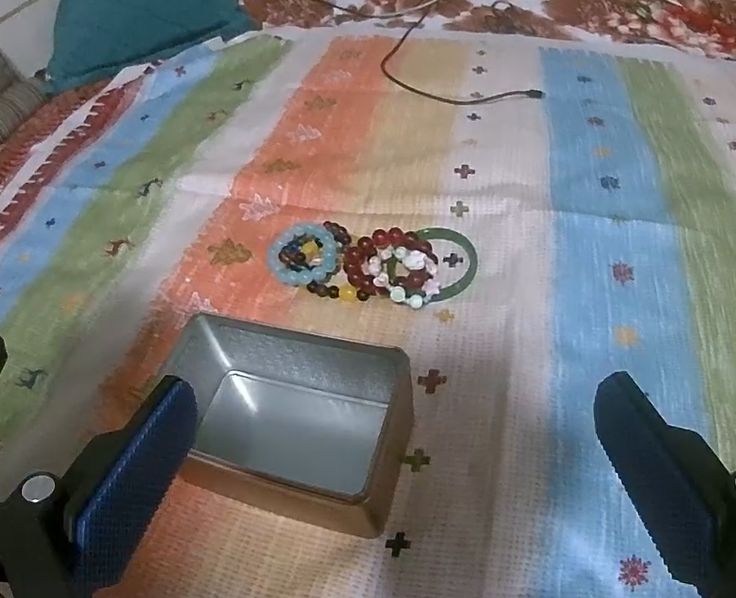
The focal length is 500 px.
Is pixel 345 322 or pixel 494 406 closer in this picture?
pixel 494 406

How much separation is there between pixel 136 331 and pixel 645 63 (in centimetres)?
74.2

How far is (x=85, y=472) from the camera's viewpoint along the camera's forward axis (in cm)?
7.8

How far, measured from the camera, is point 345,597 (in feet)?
0.791

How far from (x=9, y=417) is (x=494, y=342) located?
0.393m

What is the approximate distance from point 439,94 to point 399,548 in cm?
50.9

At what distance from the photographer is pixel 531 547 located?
246 millimetres

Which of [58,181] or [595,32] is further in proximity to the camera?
[595,32]

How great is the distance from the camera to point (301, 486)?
9.20 inches

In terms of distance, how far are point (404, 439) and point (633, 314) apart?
0.198 m

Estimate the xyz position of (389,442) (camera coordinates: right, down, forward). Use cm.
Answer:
(1.0, 7.6, 25.8)

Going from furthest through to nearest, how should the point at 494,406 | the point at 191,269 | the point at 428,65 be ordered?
the point at 428,65 → the point at 191,269 → the point at 494,406

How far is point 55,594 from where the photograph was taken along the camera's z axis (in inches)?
2.04

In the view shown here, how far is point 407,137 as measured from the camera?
523 mm

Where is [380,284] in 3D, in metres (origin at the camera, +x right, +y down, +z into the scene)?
(0.009, -0.011, 0.387)

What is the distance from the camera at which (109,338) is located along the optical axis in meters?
0.377

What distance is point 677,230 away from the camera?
15.15 inches

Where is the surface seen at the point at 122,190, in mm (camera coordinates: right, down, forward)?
(-286, -117, 521)

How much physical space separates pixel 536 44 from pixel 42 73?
0.932m

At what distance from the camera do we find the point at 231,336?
316 mm

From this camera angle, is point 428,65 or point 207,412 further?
point 428,65

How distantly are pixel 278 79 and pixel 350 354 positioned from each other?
0.504 meters

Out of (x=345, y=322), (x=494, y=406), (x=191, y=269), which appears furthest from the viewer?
(x=191, y=269)
